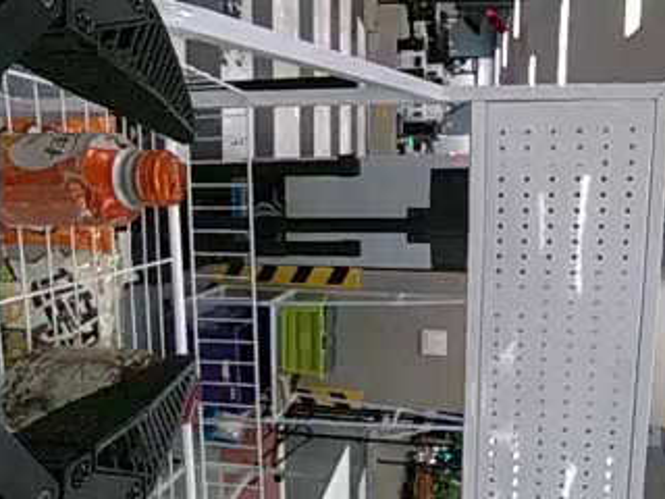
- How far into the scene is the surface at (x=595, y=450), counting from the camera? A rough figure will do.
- Roughly 18 in
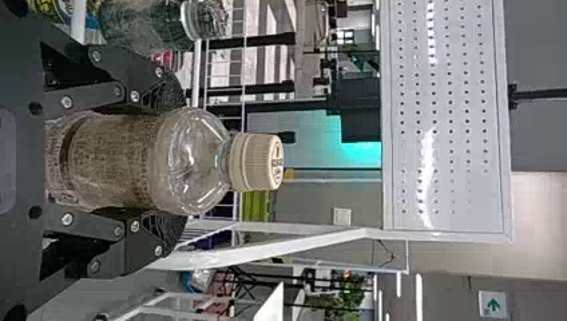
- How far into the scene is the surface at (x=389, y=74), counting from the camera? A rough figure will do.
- Roughly 19 in
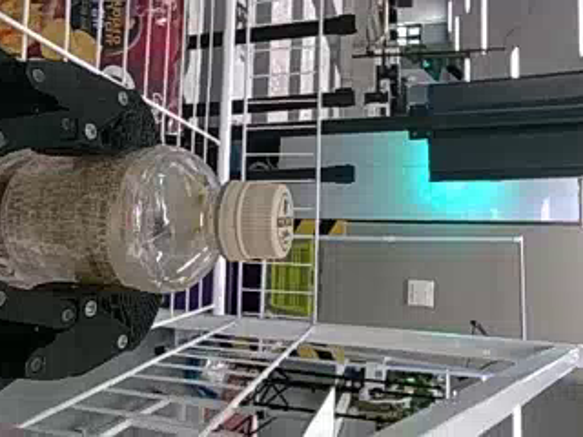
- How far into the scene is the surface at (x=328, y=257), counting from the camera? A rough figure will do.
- Roughly 80 in
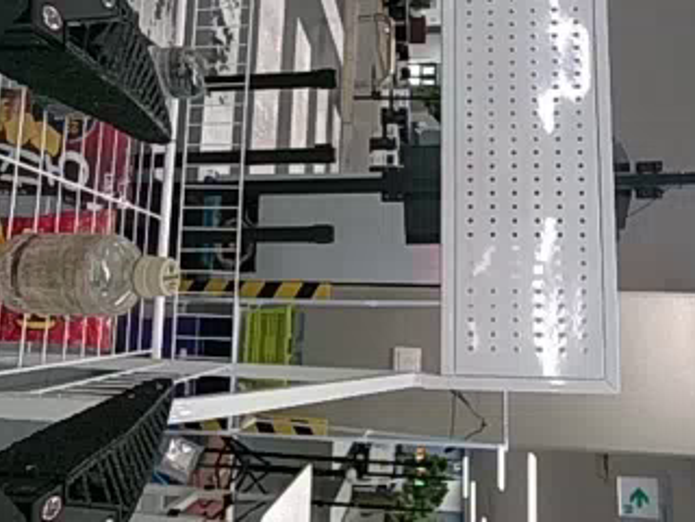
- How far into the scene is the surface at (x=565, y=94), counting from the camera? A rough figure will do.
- Roughly 21 in
